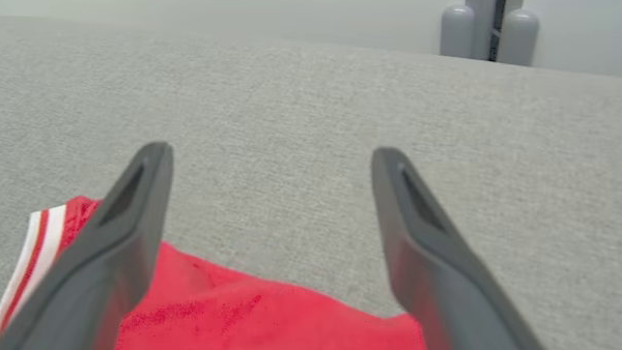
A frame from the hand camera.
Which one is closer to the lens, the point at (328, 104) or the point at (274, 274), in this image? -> the point at (274, 274)
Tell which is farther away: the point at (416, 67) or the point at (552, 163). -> the point at (416, 67)
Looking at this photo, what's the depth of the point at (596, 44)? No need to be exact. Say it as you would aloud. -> fifty-nine centimetres
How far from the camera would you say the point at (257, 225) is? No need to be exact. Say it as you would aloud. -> twenty-eight centimetres
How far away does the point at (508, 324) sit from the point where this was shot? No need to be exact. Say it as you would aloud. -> seven centimetres
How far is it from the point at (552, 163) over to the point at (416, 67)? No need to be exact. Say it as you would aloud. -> thirteen centimetres
